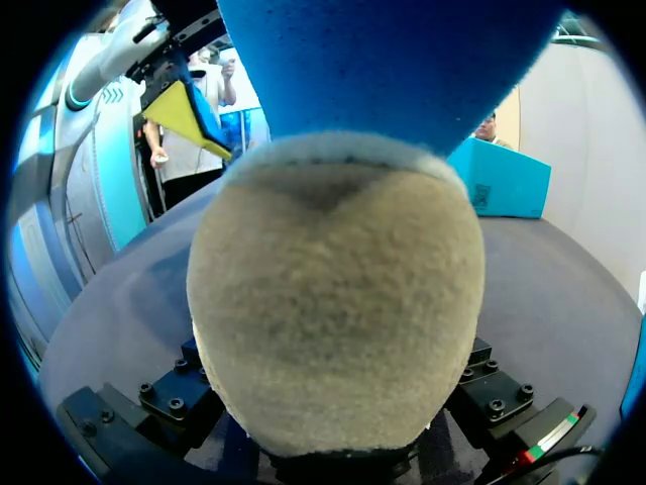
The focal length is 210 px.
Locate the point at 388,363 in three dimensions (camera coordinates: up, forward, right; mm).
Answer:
(-25, 40, 11)

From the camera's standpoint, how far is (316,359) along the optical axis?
4.0 cm

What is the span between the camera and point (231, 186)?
0.045 meters

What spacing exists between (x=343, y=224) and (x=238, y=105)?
6.433 feet

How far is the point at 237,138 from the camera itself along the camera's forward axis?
1.693m

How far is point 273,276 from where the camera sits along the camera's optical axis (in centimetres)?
4.0

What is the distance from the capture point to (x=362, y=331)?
4.0 centimetres

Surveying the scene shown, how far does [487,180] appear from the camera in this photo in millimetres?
297

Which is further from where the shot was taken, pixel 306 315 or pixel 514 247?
pixel 514 247

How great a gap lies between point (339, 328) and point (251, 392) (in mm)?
29

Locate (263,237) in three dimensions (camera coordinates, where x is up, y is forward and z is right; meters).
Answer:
(0.002, 0.041, -0.015)

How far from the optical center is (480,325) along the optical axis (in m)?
0.132

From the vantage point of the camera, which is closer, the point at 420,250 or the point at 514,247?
the point at 420,250

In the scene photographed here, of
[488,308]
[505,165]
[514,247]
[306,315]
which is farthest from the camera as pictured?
[505,165]

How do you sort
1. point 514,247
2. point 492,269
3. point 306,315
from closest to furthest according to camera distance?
1. point 306,315
2. point 492,269
3. point 514,247

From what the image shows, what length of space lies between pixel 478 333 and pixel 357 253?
14.8 centimetres

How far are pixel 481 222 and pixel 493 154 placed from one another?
0.128m

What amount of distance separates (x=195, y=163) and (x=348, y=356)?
1.189m

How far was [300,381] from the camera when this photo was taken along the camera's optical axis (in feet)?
0.130

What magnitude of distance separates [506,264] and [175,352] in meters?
0.345

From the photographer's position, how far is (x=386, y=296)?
40mm

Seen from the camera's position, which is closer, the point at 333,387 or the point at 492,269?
the point at 333,387

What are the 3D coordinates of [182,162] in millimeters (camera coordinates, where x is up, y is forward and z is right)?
(433, 793, -777)
